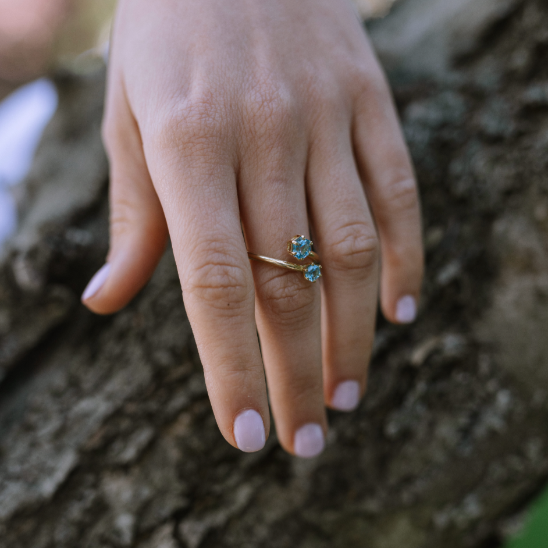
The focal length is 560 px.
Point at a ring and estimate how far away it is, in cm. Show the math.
Location: (299, 254)
Edge pixels: (248, 251), (320, 264)
Span in the image = √((320 − 248)² + (264 − 251)²) = 73 px
Actual span ≈ 1.8 cm
Distance from the camera = focal length × actual span ÷ span in the image = 560 × 1.8 ÷ 73 = 13.8 cm
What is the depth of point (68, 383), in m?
0.16
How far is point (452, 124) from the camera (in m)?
0.19
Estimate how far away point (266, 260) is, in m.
0.14
